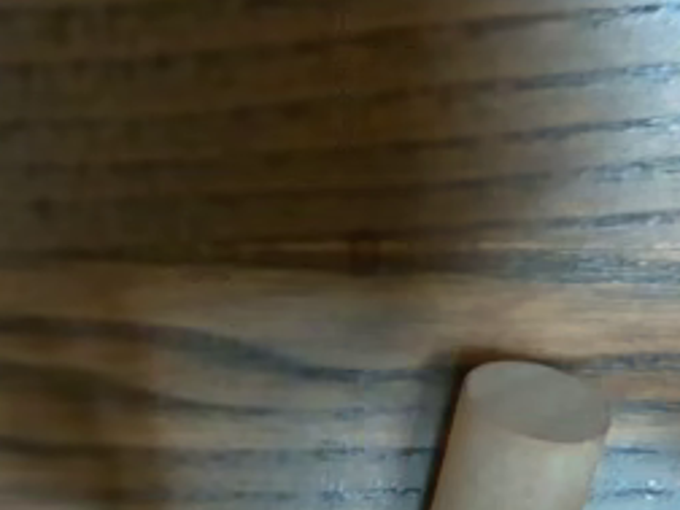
The camera's distance to point (176,430) comes out to 10.5 cm.
The image puts point (217,481) at a depth of 10.7 cm.
The estimated depth of point (365,411) from the camera is 10.1 cm.
In camera coordinates, point (68,195) has a depth of 9.9 cm.
From the viewpoint of this photo, point (184,462) is 10.7 cm away.
